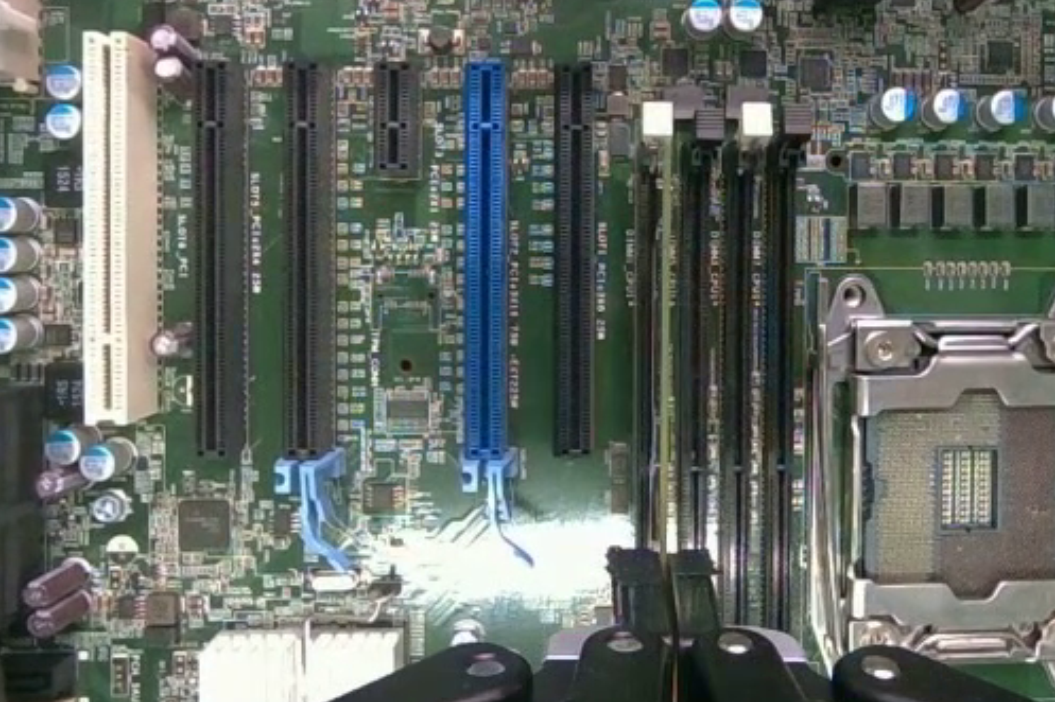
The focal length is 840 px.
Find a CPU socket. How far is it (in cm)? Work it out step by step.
Position in the image: (975, 480)
Edge pixels: (976, 317), (976, 662)
Size in the image = 662 - 317 = 345 px
Actual size: about 8.4 cm
Depth = focal length * actual size / size in the image = 840 * 8.4 / 345 = 20.5 cm
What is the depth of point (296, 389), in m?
0.20
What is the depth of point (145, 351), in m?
0.19
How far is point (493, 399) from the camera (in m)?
0.19
